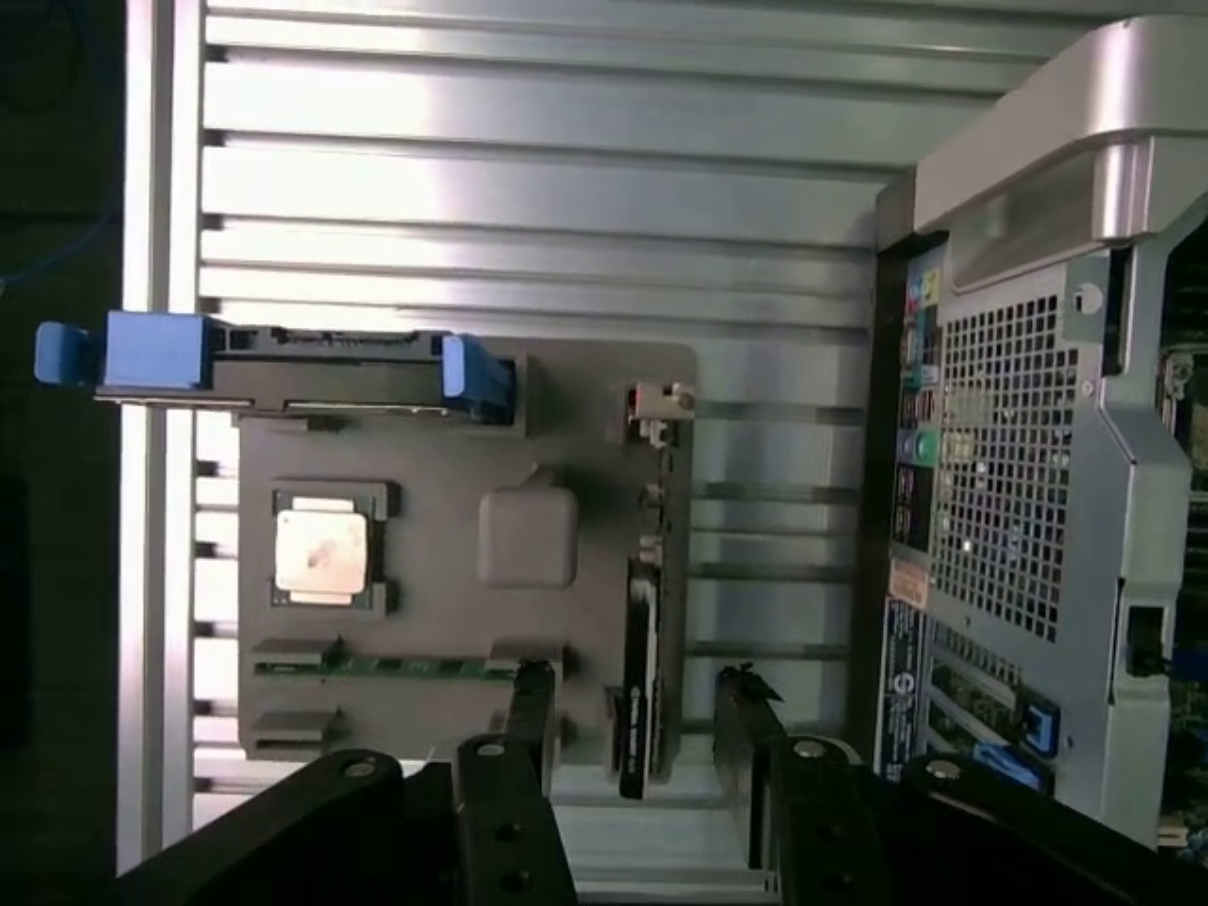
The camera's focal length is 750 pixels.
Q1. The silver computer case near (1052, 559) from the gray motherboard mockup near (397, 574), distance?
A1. About 27 centimeters

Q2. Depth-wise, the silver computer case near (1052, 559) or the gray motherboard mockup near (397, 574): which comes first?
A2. The silver computer case

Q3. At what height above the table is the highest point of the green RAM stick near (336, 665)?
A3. About 3 centimeters

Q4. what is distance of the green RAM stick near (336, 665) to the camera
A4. About 34 centimeters

